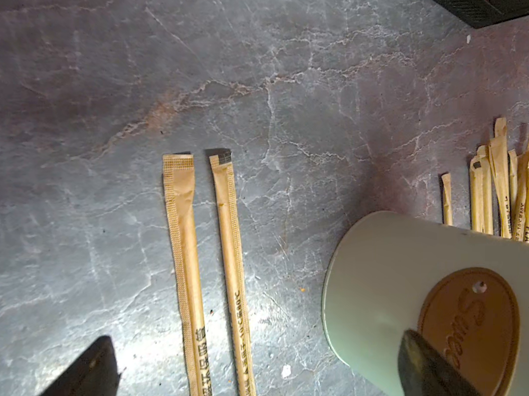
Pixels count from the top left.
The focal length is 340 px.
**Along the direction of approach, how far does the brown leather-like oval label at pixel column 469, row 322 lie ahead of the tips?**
About 3.8 cm along the axis.

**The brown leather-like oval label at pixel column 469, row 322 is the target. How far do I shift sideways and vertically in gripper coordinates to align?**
The in-plane displacement from the gripper axis to the brown leather-like oval label at pixel column 469, row 322 amounts to 9.2 cm to the right and 3.7 cm down.

